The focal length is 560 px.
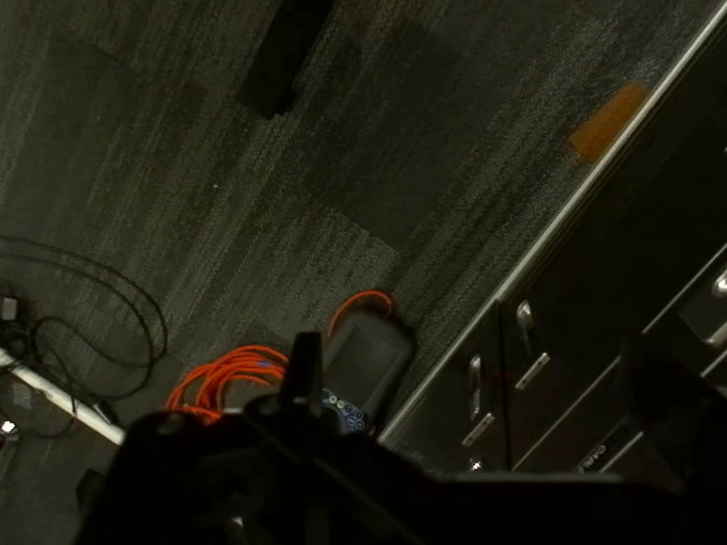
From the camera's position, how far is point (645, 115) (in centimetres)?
73.0

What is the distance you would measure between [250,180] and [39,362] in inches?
28.44

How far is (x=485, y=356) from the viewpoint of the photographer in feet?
2.496

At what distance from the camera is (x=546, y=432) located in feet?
1.554

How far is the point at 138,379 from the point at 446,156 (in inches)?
33.68

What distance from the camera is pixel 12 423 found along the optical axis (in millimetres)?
1415

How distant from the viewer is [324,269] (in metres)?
1.093

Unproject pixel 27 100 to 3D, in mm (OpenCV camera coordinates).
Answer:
(-664, -341, 1109)

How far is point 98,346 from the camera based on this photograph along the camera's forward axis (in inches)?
50.17

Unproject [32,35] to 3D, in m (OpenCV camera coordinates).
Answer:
(-0.627, -0.450, 1.062)

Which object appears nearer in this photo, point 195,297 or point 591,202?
point 591,202

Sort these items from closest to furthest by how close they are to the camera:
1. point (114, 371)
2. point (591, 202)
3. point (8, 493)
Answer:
point (591, 202)
point (114, 371)
point (8, 493)

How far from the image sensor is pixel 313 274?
110.1 centimetres

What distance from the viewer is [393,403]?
1150mm

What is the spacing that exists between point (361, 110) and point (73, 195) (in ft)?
2.095

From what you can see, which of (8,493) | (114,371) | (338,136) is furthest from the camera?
(8,493)

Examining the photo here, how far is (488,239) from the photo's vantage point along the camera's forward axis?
3.285 feet

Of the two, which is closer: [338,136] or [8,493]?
[338,136]

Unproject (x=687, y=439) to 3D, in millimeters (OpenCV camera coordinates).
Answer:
(75, 38, 127)

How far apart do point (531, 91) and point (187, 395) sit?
0.954m

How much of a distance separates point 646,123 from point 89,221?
3.433ft

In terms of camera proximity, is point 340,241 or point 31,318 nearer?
point 340,241

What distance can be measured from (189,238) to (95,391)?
0.487m
